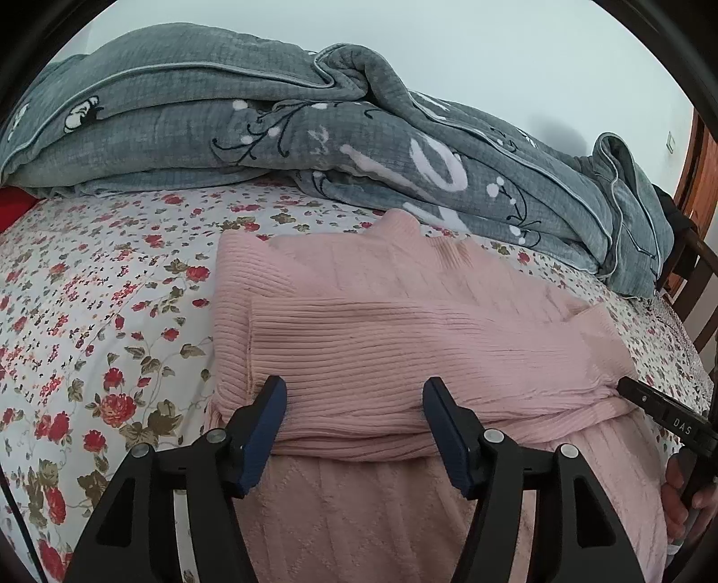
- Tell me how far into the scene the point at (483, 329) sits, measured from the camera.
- 17.0 centimeters.
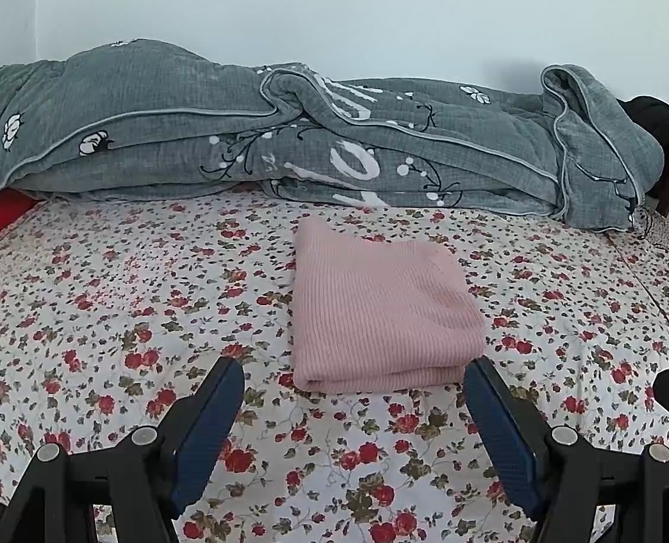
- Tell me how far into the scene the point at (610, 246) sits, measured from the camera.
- 62.4 centimeters.
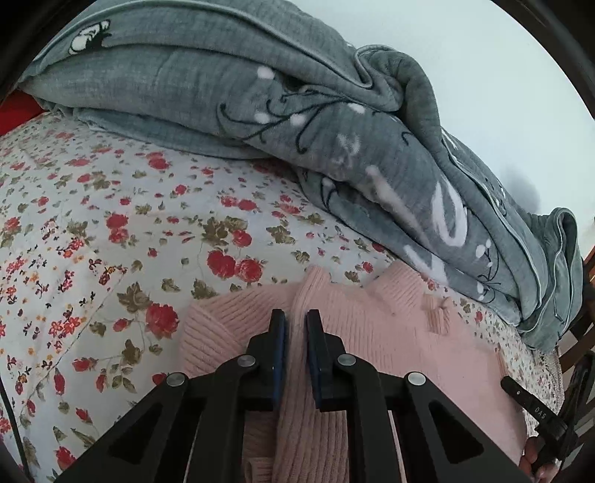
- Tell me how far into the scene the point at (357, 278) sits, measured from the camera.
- 21.0 centimeters.
